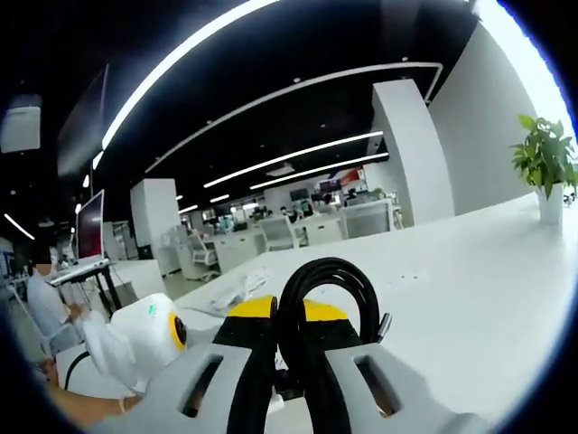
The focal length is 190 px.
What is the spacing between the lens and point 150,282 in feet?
5.098

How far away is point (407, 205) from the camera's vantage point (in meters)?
2.385

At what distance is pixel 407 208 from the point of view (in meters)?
2.399

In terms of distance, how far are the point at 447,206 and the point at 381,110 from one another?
5.810ft

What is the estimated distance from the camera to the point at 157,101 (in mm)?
1878

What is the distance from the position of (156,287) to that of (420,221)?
343.8 cm

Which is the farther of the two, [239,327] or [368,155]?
[368,155]

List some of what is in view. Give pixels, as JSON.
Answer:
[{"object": "white pot", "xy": [550, 208]}]

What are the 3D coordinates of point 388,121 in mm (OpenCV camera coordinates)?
(1479, -1394, 2271)

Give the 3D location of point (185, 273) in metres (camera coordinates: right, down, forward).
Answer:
(-2.128, 1.183, 3.442)

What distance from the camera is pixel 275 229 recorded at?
2455 mm

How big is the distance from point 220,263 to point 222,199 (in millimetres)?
2649

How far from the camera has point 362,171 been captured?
15.538ft

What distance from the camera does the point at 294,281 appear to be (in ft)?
0.369

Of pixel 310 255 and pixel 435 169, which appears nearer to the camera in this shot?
pixel 310 255

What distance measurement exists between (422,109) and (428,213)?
5.281 feet

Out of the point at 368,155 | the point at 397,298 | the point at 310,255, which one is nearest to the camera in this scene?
the point at 397,298

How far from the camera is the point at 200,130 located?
2.915 meters
